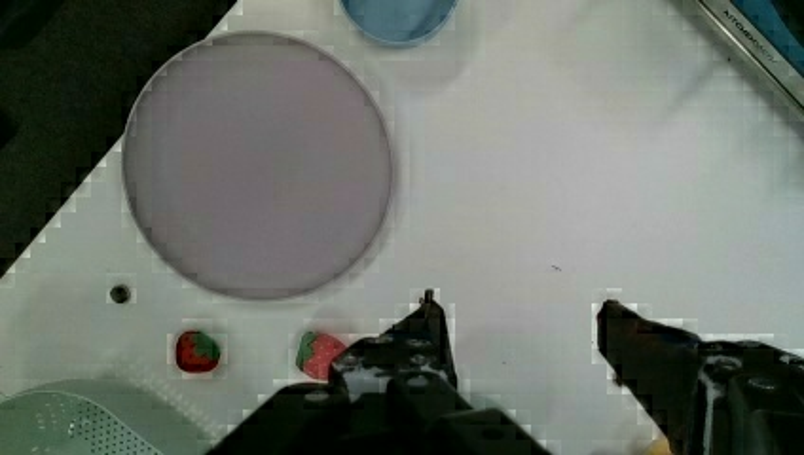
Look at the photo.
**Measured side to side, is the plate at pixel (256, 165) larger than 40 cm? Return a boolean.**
False

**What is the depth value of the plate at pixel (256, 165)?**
51.1 cm

